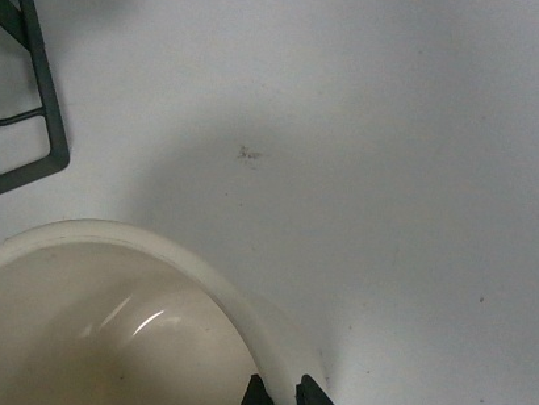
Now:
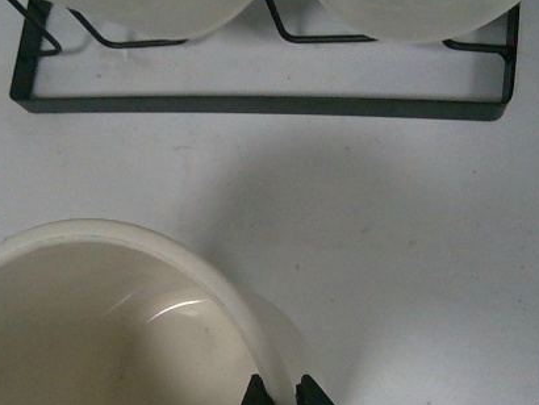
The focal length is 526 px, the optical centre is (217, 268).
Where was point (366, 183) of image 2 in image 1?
out of view
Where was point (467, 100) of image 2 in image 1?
[37, 160]
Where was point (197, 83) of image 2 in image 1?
out of view
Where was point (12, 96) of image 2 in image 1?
out of view
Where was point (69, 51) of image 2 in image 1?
out of view
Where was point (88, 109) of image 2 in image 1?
out of view
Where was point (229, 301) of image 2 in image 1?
moved
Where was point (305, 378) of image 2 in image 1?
on the gripper
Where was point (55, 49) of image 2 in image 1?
out of view
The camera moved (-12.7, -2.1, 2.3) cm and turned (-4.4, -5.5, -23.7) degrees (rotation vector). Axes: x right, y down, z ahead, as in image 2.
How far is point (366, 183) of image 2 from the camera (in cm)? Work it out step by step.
Match in image 1: out of view, so can't triangulate
Depth by eye ≈ 21.4 cm
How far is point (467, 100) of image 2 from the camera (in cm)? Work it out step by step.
Match in image 1: (37, 160)
Lens distortion: small
Without the rotation = (37, 160) rotated by (4.4, 5.5, 23.7) degrees = (153, 68)
Disparity in x = 153 - 467 = -314 px
Pixels from centre = 153 - 217 = -64 px
Depth = (focal length · move right - pixels from centre · move ahead) / disparity = (526 · (-12.7) - (-64) · 2.3) / (-314) = (-6680.2 - (-147.2)) / (-314) = -6533 / (-314) = 20.8 cm
